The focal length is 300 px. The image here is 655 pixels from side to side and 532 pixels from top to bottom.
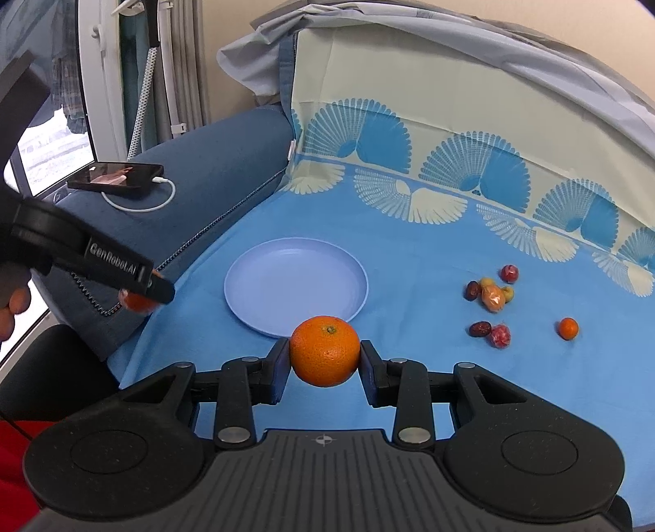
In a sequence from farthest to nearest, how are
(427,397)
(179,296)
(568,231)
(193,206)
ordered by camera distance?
(568,231) → (193,206) → (179,296) → (427,397)

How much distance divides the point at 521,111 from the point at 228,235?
2.243 feet

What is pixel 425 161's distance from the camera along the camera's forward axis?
657mm

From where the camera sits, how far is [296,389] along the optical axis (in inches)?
12.76

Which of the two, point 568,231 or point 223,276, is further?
point 568,231

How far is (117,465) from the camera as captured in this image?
39 millimetres

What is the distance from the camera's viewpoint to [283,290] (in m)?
0.437

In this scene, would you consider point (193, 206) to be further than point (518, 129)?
No

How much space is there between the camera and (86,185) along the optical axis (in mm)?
333

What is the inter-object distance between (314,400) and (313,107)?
65.1 cm

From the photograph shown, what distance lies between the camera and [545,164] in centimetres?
54.8

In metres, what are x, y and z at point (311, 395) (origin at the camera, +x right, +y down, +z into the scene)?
(-0.016, 0.134, 0.319)

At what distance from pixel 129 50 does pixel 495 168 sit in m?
1.118

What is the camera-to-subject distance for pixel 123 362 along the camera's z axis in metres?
0.311

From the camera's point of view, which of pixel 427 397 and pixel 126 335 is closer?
pixel 427 397

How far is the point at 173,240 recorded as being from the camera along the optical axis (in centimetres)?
41.7

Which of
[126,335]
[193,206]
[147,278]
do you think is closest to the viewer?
[147,278]

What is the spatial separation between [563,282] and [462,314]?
273 millimetres

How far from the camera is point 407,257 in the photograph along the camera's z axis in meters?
0.518

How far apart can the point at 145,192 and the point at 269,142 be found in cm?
34.3

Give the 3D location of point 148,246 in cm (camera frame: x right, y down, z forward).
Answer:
(-24.5, -3.8, 37.2)

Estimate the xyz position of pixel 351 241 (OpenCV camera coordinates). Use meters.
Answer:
(0.046, -0.060, 0.547)

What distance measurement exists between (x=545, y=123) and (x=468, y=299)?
0.483 meters
